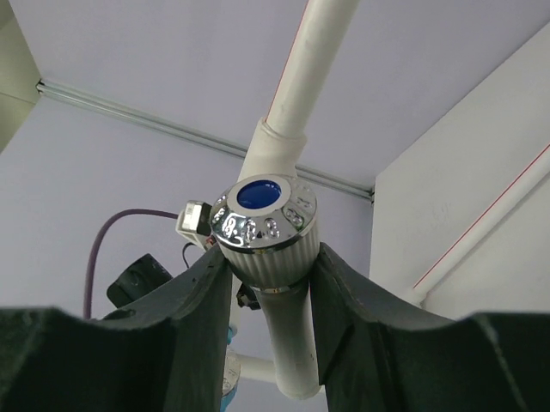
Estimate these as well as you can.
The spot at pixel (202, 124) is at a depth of 90.0 cm.
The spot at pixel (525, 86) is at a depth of 51.6 cm.
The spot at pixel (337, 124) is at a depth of 80.8 cm.
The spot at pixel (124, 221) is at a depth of 79.8 cm.
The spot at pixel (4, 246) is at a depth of 69.8 cm.
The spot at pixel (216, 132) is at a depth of 91.9 cm.
